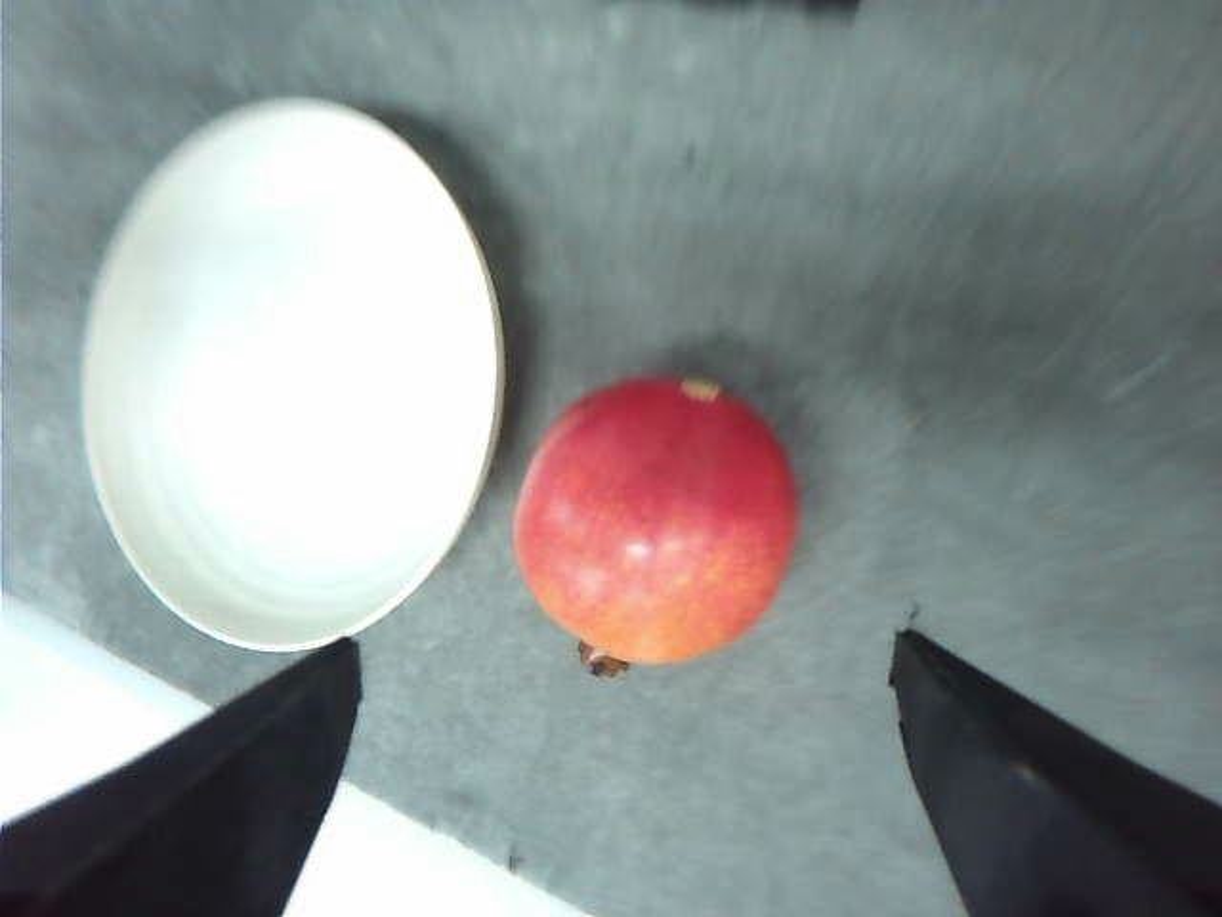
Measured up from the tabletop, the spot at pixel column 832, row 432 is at 0 mm.
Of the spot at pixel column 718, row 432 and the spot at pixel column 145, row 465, the spot at pixel column 718, row 432 is higher.
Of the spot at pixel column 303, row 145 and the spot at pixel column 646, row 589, the spot at pixel column 303, row 145 is lower.
